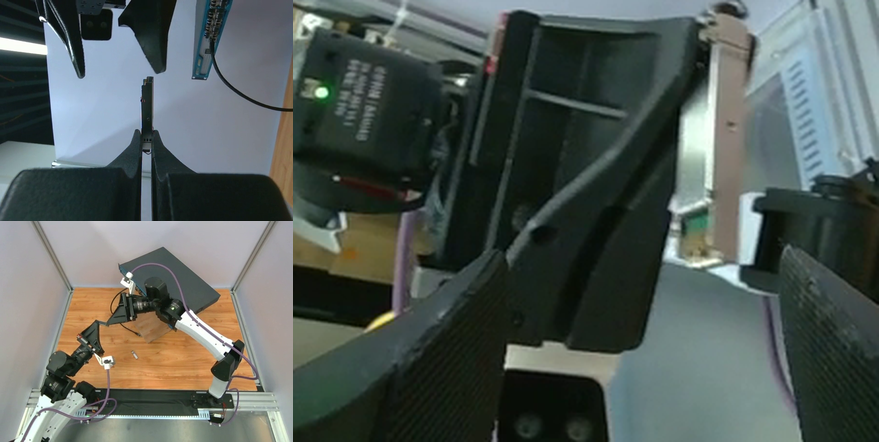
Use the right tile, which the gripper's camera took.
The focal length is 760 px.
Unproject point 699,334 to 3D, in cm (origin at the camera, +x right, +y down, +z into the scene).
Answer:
(11.3, 11.0, 74.7)

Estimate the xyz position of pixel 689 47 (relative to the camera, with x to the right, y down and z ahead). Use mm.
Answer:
(23, -39, 165)

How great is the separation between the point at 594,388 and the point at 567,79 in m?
0.109

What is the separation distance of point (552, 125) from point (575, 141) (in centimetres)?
1.1

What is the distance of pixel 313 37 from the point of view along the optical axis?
0.282m

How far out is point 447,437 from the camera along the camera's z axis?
10.5cm

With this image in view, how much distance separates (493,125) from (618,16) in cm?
54.5

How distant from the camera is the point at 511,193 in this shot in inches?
9.09

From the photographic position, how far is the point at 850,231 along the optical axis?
0.452 m

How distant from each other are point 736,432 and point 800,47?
365 mm

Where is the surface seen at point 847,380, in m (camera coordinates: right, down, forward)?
(0.034, 0.021, 0.097)

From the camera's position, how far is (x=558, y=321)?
0.785ft

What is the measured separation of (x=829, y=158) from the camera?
25.32 inches

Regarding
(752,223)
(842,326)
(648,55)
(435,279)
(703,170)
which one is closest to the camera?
(842,326)

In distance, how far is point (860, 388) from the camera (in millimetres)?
90

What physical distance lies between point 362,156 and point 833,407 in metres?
0.222

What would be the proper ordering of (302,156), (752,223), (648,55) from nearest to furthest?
1. (648,55)
2. (302,156)
3. (752,223)

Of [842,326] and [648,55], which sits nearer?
[842,326]

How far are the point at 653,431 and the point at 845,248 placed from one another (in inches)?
15.37

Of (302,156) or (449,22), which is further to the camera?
(449,22)

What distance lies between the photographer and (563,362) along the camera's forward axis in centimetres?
26.2

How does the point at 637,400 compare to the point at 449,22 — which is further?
the point at 637,400

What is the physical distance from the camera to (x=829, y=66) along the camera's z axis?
66.7 cm
